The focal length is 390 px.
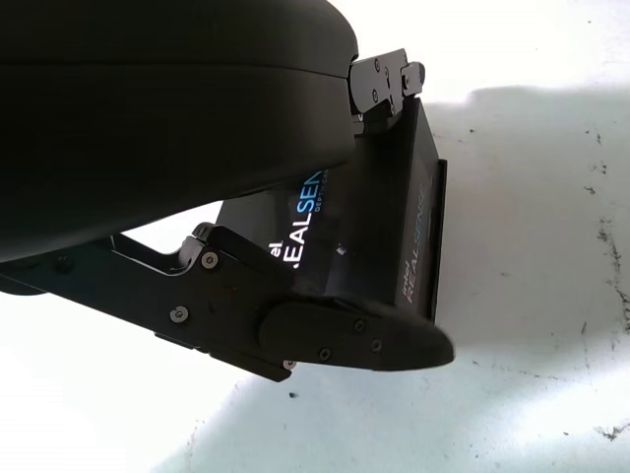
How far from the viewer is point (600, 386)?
0.198 metres

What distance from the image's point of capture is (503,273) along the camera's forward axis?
0.224m

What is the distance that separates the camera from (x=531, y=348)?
0.207 meters

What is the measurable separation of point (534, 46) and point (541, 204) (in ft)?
0.400

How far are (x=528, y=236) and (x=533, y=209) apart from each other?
0.062ft

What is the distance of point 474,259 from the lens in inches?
8.94

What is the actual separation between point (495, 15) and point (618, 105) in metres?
0.106

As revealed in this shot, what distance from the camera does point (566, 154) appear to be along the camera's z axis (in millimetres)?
247

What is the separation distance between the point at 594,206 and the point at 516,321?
0.302ft

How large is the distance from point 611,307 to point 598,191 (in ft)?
0.241

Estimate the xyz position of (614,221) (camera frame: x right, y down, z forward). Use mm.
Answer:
(183, -7, 232)

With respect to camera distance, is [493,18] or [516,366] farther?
[493,18]

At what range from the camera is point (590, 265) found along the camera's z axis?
223mm

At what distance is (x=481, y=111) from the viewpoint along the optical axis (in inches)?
10.16

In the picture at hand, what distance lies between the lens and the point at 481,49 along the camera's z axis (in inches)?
10.77

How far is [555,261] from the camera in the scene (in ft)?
0.739

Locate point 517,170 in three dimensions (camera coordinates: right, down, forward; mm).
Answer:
(129, -40, 244)

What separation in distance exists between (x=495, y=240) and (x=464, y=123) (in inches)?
3.23

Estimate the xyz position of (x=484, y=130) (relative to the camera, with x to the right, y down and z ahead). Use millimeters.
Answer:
(113, -68, 253)
